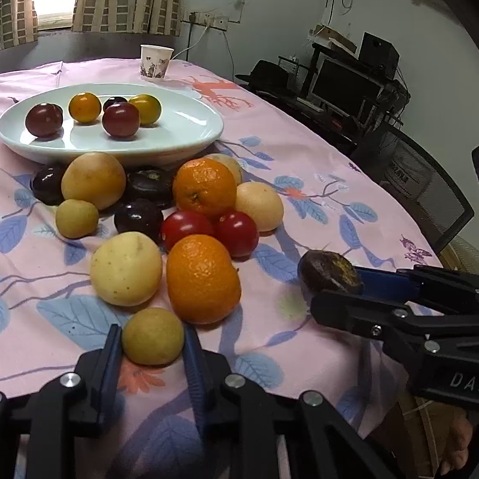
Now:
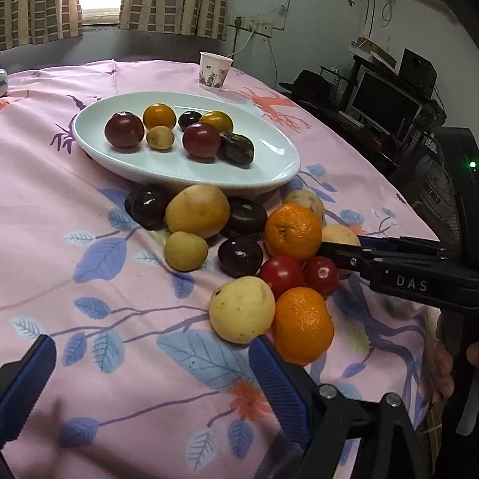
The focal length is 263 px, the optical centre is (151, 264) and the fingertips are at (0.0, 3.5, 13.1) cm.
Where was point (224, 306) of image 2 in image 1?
[97, 263]
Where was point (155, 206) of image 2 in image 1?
[52, 181]
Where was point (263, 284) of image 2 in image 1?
[141, 236]
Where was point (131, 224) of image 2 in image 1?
[30, 201]
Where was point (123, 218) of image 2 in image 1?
[24, 196]
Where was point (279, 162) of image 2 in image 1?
[199, 132]
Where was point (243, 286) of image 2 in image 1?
[116, 240]
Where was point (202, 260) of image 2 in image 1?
[93, 226]
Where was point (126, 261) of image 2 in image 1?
[24, 235]
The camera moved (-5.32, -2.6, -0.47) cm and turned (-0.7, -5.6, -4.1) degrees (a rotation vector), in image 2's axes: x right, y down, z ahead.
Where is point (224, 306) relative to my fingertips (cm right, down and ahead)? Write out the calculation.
In image 1: (97, 263)
Lens distortion: small
With the camera's turn undone = (97, 263) rotated by (0.7, 5.6, 4.1) degrees = (124, 257)
Disparity in x = 124 - 224 = -100 px
Pixels from centre = 124 - 151 = -27 px
Depth = (focal length * move right - pixels from centre * move ahead) / disparity = (263 * (-5.32) - (-27) * (-0.47)) / (-100) = (-1399.16 - 12.69) / (-100) = -1411.85 / (-100) = 14.1 cm
Right of the camera: about 4.1 cm
Down from the camera: about 2.4 cm
From the fingertips = (right, down, depth) - fingertips = (4.1, 2.4, 14.1) - (0.0, 3.5, 13.1) = (4.1, -1.1, 1.0) cm
Between the fingers? maybe
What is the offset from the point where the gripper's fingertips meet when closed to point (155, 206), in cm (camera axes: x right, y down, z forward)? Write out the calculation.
In image 1: (52, 181)
Lens distortion: too large to triangulate
Depth by eye: about 18.6 cm
Right of the camera = (x - centre x) * depth / focal length = (155 - 151) * 18.6 / 263 = 0.3 cm
Down from the camera = (y - centre y) * depth / focal length = (206 - 264) * 18.6 / 263 = -4.1 cm
From the fingertips = (right, down, depth) - fingertips = (0.3, -4.1, 18.6) - (0.0, 3.5, 13.1) = (0.3, -7.6, 5.5) cm
Between the fingers? no
